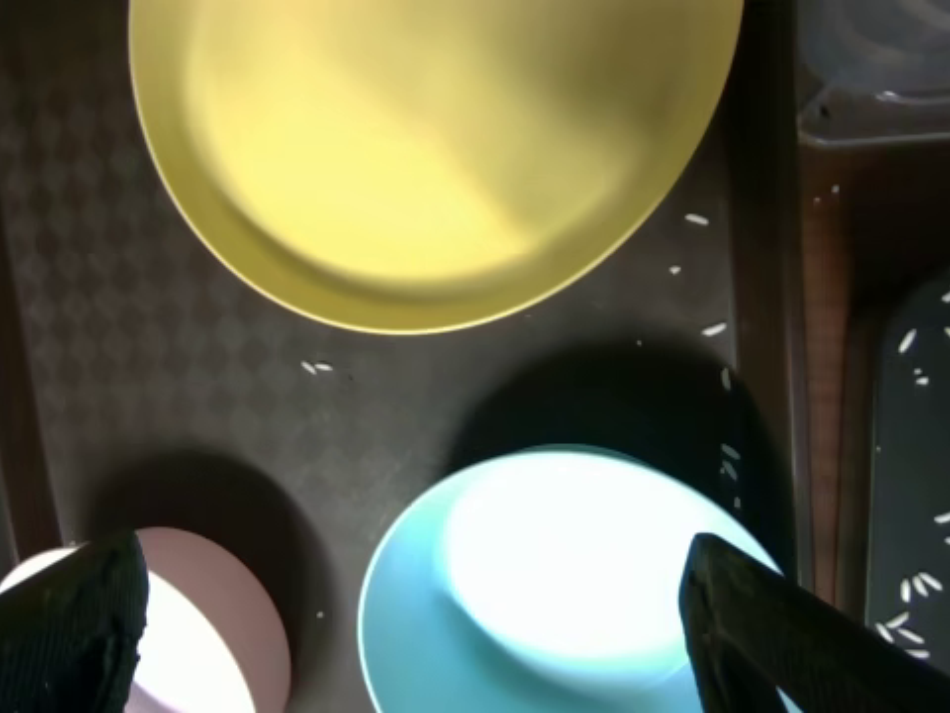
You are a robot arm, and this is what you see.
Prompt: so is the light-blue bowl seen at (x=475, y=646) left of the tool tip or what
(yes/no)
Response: No.

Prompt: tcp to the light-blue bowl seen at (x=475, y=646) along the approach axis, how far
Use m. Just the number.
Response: 0.089

